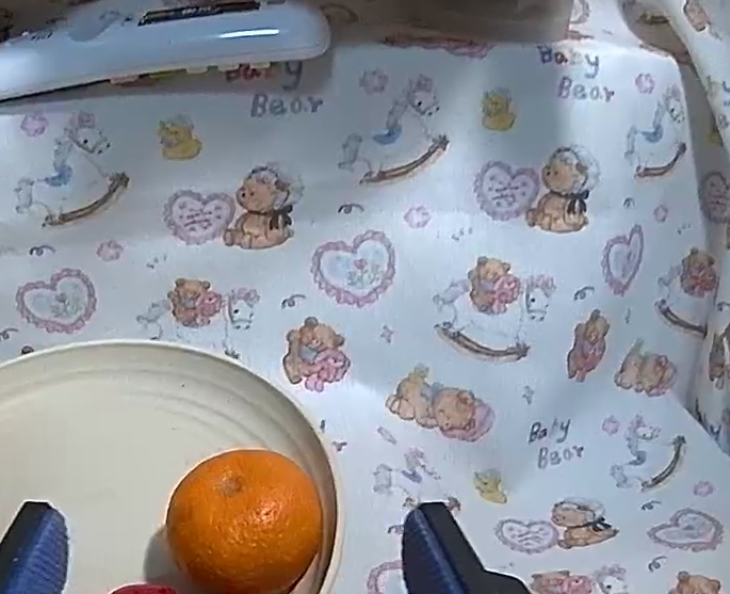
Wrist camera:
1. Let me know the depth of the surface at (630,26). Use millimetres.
309 millimetres
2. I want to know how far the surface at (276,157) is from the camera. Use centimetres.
25.5 centimetres
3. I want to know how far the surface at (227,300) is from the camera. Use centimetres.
28.4 centimetres
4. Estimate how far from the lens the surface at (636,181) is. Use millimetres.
287 millimetres
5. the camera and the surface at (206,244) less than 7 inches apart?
nope
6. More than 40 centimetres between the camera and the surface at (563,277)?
nope
